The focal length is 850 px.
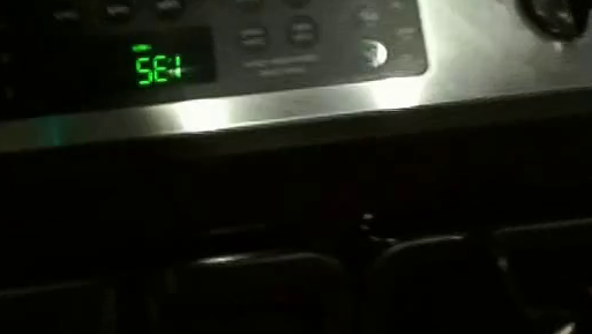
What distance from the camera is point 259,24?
430mm

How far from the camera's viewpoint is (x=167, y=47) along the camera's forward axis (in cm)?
41.7

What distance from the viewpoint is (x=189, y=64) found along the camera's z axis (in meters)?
0.418

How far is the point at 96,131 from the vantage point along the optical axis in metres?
0.403

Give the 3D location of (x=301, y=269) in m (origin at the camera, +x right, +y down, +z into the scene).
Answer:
(0.002, 0.051, 0.424)

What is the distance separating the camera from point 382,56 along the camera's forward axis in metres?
0.443

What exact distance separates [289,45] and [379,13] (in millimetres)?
50

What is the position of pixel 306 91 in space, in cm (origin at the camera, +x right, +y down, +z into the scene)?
(0.4, -3.7, 43.1)

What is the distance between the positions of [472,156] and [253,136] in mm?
124

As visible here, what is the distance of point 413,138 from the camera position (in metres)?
0.457

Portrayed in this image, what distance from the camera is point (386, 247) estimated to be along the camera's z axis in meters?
0.446

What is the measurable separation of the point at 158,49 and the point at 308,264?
0.425 feet

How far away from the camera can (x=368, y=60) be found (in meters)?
0.441

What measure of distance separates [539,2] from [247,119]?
0.534 feet
